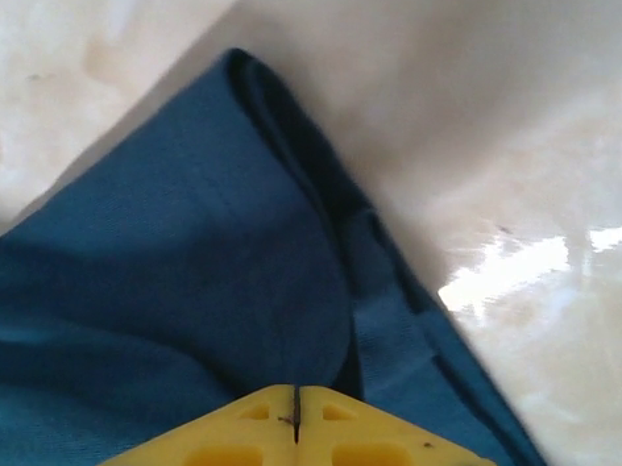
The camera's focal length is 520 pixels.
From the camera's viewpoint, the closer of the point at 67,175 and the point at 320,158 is the point at 320,158.
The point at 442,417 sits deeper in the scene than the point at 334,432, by 7.2 cm.
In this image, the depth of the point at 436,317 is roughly 13.4 cm.
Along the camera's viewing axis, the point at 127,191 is 14.7 cm out.
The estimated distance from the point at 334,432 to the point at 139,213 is 9.8 cm.
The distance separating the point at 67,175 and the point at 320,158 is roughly 8.7 cm.
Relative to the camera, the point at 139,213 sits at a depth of 14.9 cm.
